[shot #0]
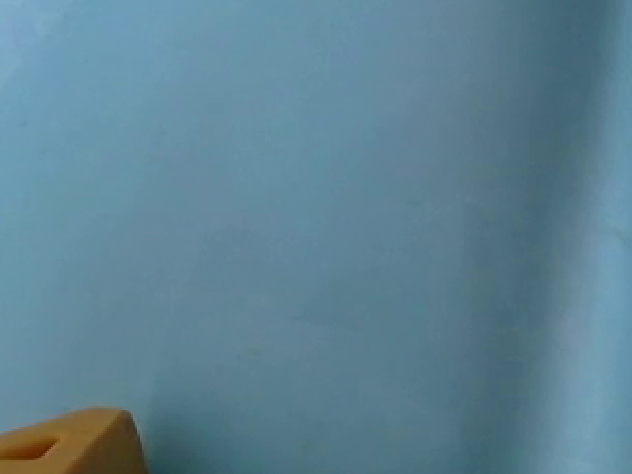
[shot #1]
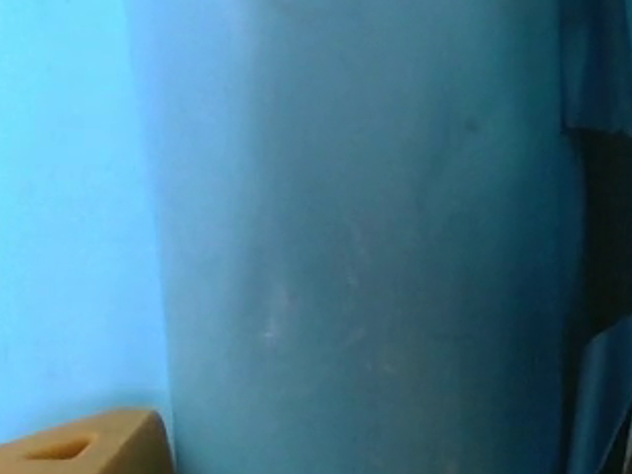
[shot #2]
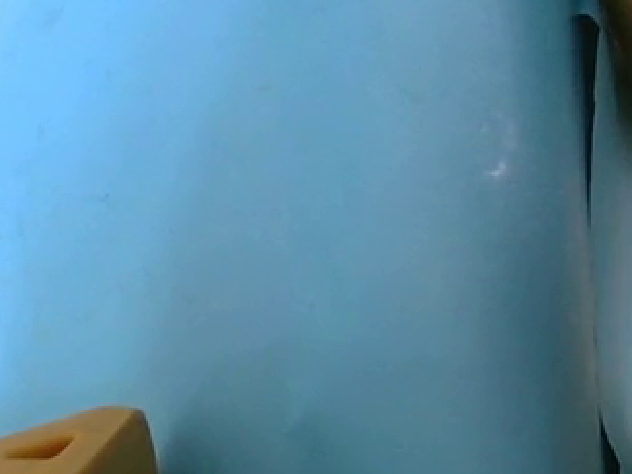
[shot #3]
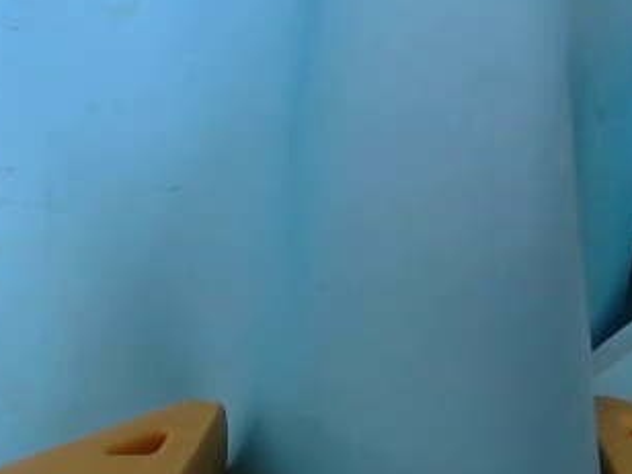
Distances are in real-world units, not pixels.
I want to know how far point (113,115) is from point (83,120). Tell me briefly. Somewhere around 0.005m.
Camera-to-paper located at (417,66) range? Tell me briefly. 0.081m, roughly.
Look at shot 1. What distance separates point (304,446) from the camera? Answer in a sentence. That's 0.075m.
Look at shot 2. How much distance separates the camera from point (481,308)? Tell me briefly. Approximately 0.080m.
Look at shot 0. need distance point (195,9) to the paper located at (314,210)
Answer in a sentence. It's about 0.032m.
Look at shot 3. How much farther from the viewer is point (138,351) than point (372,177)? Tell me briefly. About 0.025m further away.
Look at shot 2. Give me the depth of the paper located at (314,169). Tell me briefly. About 0.093m from the camera.
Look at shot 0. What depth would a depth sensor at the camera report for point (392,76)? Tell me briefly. About 0.087m.
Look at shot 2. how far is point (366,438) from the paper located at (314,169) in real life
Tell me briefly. About 0.030m, straight-line.
